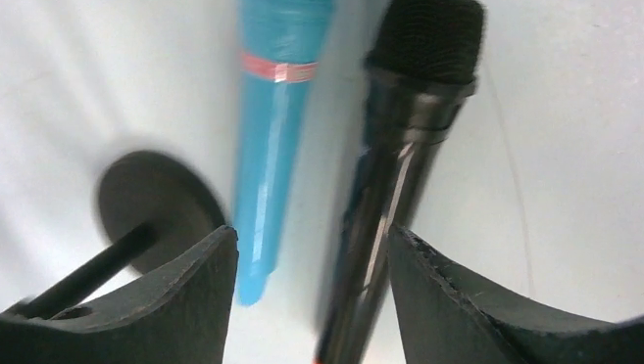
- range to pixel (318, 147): 25 centimetres
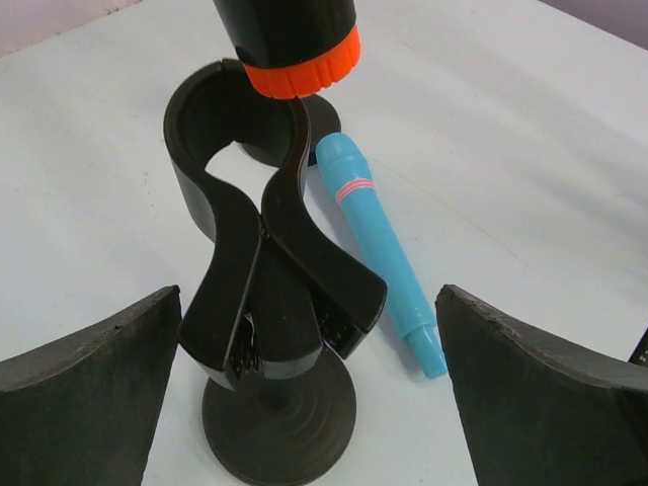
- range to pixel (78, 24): 57 centimetres
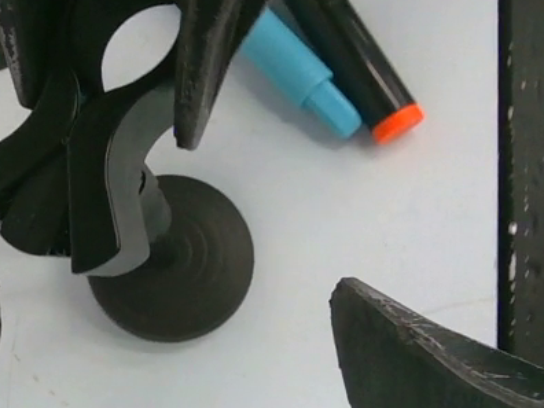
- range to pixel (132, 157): 19 centimetres
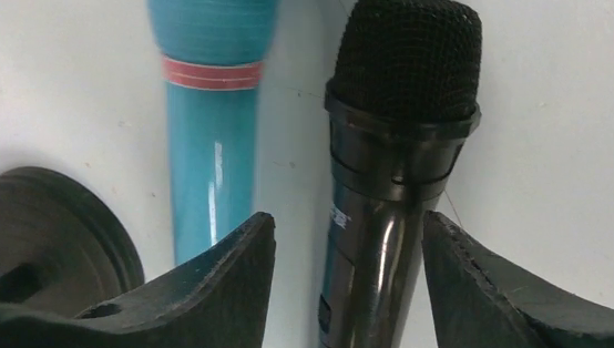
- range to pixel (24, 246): 27 centimetres
